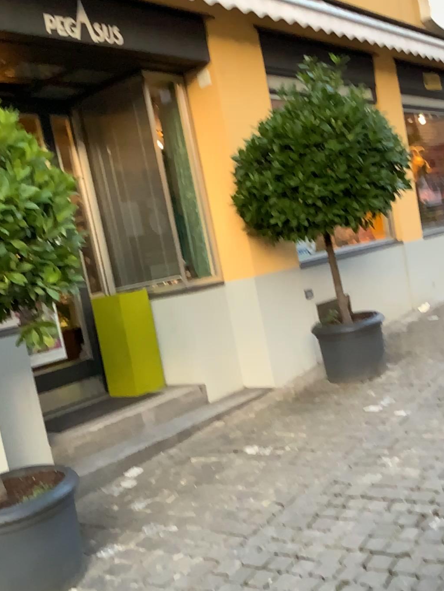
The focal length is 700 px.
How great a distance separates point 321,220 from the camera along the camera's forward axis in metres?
4.87

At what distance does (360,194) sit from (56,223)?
265cm

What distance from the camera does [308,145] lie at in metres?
4.88

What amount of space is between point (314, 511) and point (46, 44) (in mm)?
3126

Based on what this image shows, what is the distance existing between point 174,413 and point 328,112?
233 centimetres

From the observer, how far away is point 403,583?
2398 millimetres

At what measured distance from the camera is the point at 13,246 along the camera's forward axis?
2477 millimetres

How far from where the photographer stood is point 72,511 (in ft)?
9.71

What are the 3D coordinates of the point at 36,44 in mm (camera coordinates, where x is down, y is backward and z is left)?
(-1496, -4274, 1102)

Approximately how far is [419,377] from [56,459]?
2547 millimetres

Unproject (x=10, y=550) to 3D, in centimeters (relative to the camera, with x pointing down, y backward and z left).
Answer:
(102, -275, 84)

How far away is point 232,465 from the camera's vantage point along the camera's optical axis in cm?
397

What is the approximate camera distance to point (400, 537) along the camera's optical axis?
2.73 metres

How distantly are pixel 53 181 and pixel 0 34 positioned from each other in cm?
174

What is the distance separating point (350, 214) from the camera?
4.87m

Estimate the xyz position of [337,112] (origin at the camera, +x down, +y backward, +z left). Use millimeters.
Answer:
(-1236, -4792, -785)

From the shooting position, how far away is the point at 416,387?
4.72m
